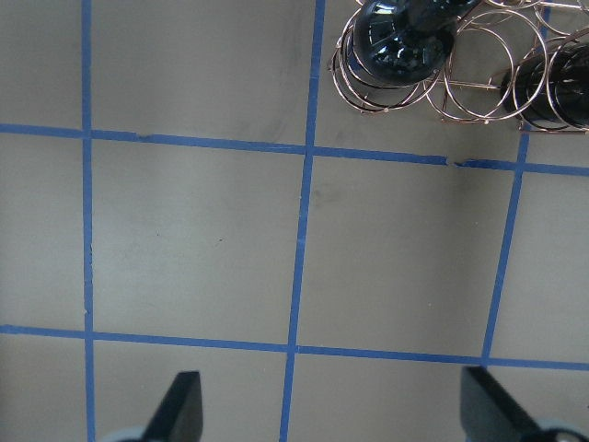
Q1. quick check: the bottle at (403, 37) left or right of the tool tip
A1. right

Q2. how far in front of the tool tip is the bottle at (403, 37), along the approach
Report lengths in metres.
A2. about 0.128 meters

